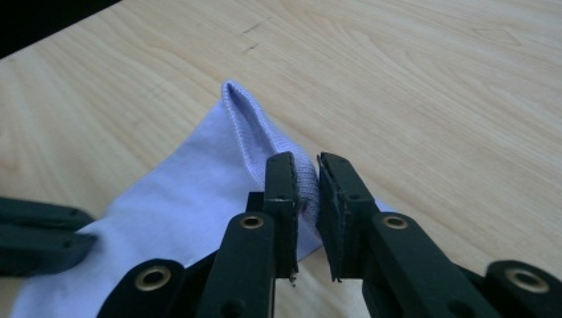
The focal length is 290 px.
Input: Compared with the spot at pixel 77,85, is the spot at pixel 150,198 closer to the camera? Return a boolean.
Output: True
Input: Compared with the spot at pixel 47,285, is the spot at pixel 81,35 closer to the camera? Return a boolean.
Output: False
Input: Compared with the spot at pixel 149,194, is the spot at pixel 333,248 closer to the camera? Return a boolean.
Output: True
